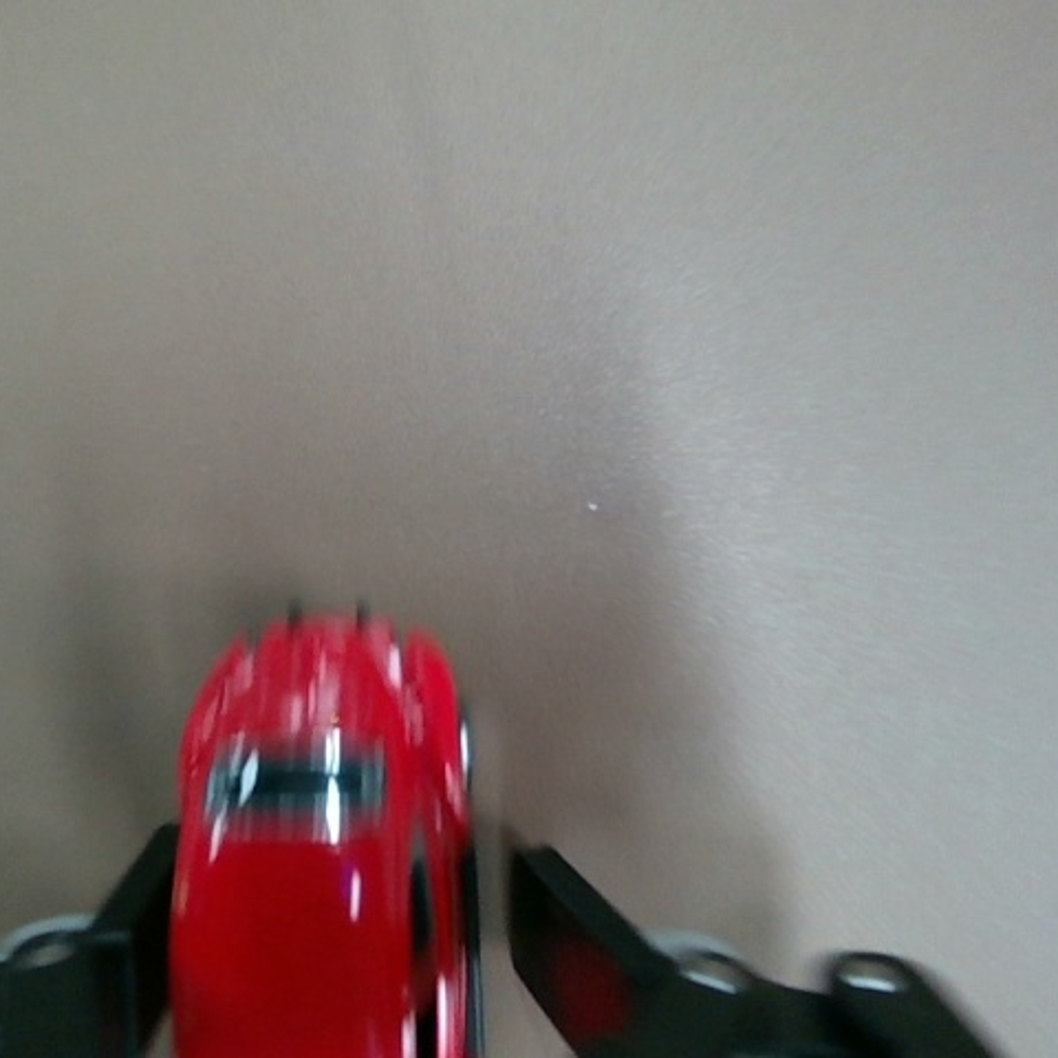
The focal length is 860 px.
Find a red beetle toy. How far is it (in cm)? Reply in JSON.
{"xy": [325, 909], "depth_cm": 10.8}
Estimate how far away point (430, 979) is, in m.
0.12
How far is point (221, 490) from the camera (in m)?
0.14
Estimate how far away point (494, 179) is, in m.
0.14
